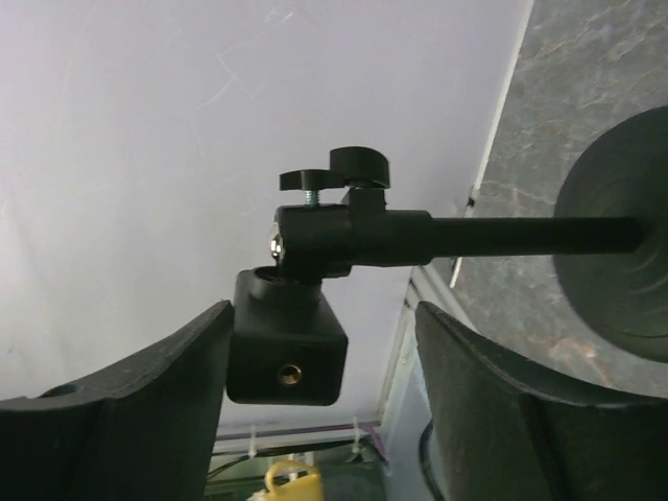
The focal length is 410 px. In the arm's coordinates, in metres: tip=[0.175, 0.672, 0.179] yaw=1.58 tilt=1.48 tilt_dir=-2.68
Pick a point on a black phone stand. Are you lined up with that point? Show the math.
Black phone stand: pixel (287, 355)
Spot straight below the gripper: (326, 308)
Gap right in the picture ~ 0.024 m, after correcting for the viewing angle (in raw pixels, the point is left of the landing spot)
Gap up in the picture ~ -0.016 m
Picture right, in the arm's axes = (cos(yaw), sin(yaw)) = (cos(1.58), sin(1.58)) = (-0.009, 1.000)
Picture up, in the arm's axes = (-sin(yaw), cos(yaw)) = (-1.000, -0.009)
Move = gap right * picture right + gap up * picture up = 0.024 * (-0.009, 1.000) + (-0.016) * (-1.000, -0.009) = (0.016, 0.024) m
Target = tip + move = (0.175, 0.672) + (0.016, 0.024) = (0.191, 0.696) m
Length of the move = sqrt(0.016**2 + 0.024**2) = 0.029 m
Lined up (within 0.02 m)? 0.029 >= 0.02, so no
